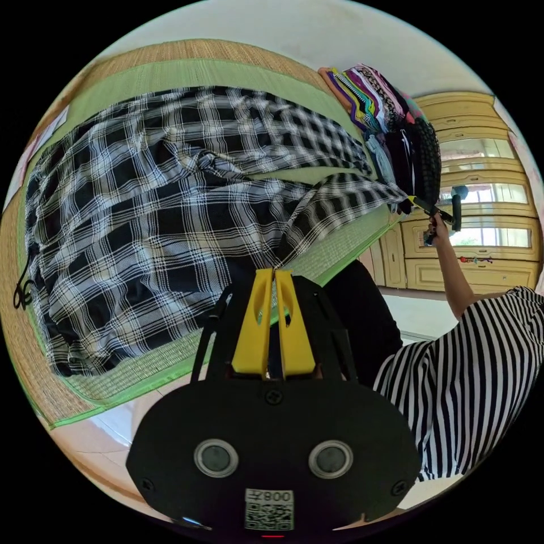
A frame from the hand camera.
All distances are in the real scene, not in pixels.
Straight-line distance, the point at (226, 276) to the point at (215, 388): 13.4 cm.
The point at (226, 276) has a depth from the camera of 17.1 cm.
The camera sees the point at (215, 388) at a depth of 4.8 cm.
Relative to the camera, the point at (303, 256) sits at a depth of 22.8 cm.
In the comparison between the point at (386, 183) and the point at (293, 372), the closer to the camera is the point at (293, 372).
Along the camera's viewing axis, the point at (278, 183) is 21.4 cm out.
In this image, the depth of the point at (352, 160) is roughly 35.0 cm.
